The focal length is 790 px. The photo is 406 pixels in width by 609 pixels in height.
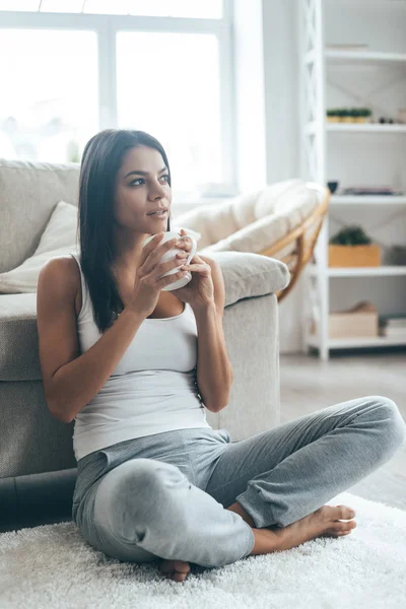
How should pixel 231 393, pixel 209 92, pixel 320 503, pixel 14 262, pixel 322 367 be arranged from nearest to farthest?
pixel 320 503 → pixel 231 393 → pixel 14 262 → pixel 322 367 → pixel 209 92

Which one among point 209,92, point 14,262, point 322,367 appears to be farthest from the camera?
point 209,92

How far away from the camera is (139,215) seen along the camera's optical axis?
4.82 ft

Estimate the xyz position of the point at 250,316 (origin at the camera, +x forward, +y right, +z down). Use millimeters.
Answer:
(2051, 122, 30)

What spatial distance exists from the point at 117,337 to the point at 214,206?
2176 mm

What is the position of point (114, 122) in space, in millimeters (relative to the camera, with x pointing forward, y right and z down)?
(4527, -508, -1043)

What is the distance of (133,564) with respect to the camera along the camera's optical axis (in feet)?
4.54

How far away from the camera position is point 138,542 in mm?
1217

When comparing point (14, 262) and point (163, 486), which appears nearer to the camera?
point (163, 486)

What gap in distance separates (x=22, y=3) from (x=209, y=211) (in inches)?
74.2

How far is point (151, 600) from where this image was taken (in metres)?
1.23

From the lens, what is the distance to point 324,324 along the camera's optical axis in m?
4.18

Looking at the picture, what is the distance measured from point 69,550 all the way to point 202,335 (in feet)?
1.55

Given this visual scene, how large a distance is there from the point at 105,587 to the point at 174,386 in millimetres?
389

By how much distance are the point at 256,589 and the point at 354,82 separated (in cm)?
380

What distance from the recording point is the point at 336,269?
13.8 feet

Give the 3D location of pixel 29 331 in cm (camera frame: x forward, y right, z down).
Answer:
(172, -38, 6)

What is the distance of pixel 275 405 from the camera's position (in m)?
2.10

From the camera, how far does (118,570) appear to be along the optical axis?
4.46 feet

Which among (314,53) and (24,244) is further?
(314,53)

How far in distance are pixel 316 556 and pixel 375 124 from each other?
3.30 meters

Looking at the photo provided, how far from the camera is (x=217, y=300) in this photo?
164 cm

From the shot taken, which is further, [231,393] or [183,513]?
[231,393]
